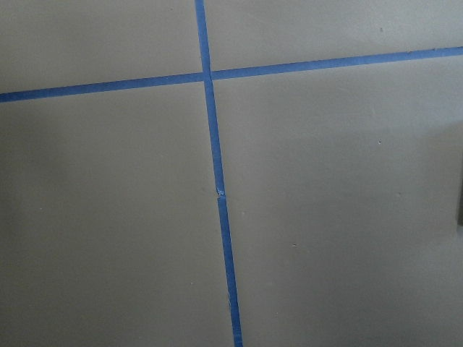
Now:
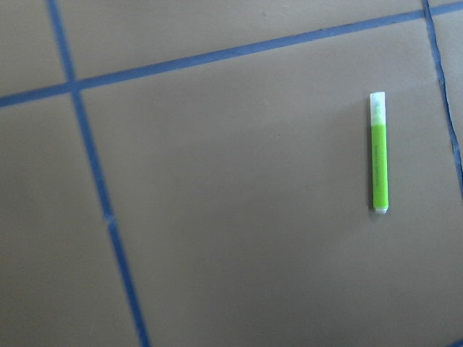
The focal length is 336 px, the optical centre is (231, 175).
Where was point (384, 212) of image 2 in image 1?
out of view
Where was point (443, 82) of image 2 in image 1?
out of view
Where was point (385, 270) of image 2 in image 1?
out of view
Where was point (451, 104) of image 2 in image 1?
out of view
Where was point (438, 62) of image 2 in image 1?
out of view
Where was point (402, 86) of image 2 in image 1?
out of view
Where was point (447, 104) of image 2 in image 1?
out of view
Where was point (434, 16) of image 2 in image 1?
out of view
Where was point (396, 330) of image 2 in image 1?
out of view
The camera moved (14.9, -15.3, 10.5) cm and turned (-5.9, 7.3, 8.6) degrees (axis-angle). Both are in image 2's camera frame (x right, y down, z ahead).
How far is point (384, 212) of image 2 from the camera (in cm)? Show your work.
Same point in image 1: out of view, so can't triangulate
Depth by eye ≈ 34.0 cm
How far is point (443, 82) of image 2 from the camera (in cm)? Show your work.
Same point in image 1: out of view, so can't triangulate
Depth by eye ≈ 34.7 cm
